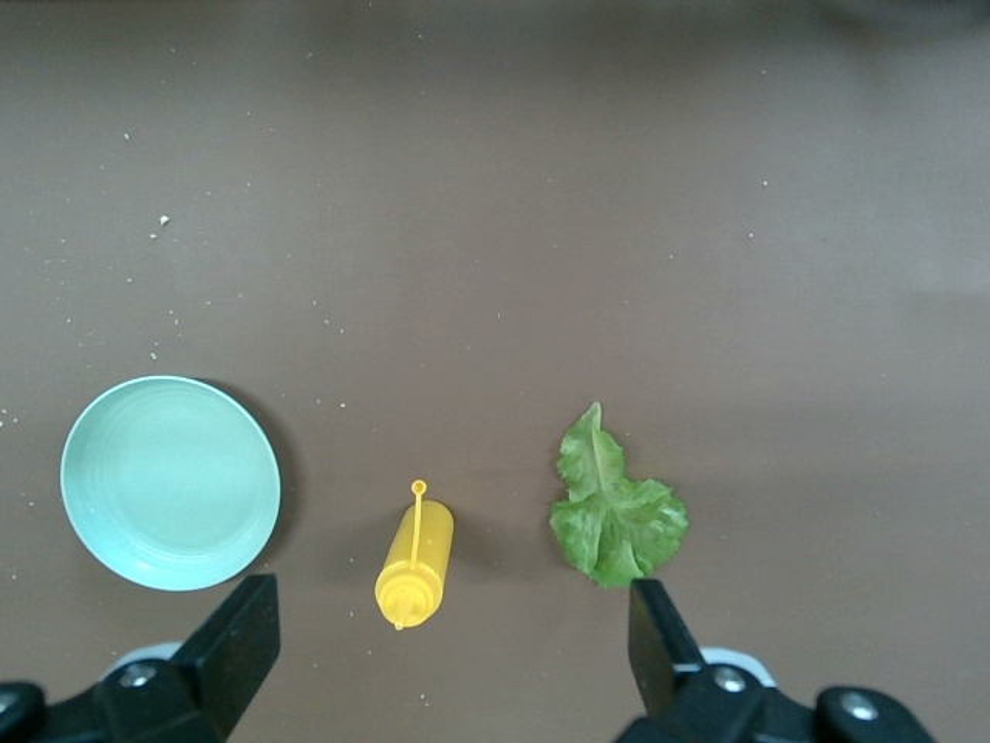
If the leaf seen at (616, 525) stays put and the yellow squeeze bottle seen at (410, 581) is nudged so they separate, which way is the yellow squeeze bottle seen at (410, 581) nudged, right or left, as the camera sees it? Format: JSON Answer: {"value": "left"}
If the leaf slid a bit leftward in the camera's view, would the room between it and the gripper become larger or smaller? Format: JSON Answer: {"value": "smaller"}
